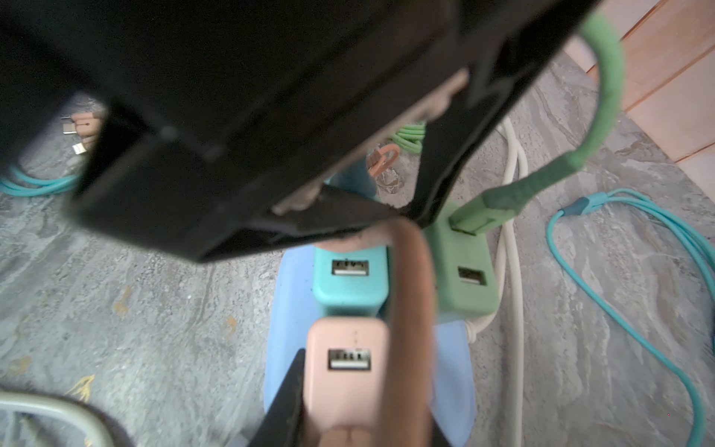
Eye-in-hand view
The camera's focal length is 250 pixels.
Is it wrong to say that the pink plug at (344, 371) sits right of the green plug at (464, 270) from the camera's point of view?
yes

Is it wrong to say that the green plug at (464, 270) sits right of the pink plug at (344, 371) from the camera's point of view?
no

